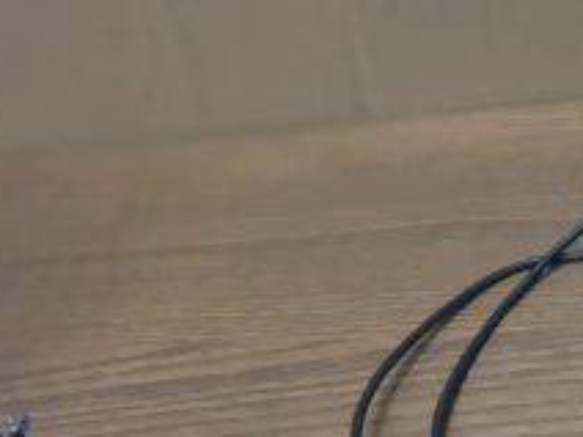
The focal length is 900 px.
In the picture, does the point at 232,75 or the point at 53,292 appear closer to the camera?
the point at 53,292

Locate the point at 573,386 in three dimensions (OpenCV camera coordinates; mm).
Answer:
(117, 70, 364)

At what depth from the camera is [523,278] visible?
1.434 ft

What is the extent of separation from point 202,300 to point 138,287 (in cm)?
4.8

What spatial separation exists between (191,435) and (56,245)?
234mm

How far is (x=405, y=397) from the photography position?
389 millimetres

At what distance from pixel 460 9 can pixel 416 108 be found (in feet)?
0.27

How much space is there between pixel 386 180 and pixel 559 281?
16.8 centimetres

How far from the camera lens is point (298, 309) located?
0.47 meters

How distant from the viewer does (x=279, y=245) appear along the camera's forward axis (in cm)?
52.9

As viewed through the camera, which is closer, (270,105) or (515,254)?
(515,254)

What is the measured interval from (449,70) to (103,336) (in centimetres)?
29.7

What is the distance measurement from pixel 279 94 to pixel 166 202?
4.83 inches

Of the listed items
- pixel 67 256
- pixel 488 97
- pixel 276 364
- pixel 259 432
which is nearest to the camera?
pixel 259 432

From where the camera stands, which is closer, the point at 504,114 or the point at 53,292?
the point at 53,292

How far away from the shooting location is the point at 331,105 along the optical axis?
67.0cm

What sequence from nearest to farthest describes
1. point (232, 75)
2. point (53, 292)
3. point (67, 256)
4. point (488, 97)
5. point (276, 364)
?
point (276, 364) → point (53, 292) → point (67, 256) → point (488, 97) → point (232, 75)

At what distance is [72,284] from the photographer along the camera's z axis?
1.811ft

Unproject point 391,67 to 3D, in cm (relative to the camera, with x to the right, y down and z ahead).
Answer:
(7.3, -10.9, 64.0)

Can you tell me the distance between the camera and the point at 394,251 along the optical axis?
19.43 inches

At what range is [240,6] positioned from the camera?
653 mm

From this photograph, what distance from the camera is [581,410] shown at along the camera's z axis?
351 millimetres

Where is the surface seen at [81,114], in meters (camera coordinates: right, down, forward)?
(-0.161, -0.083, 0.736)
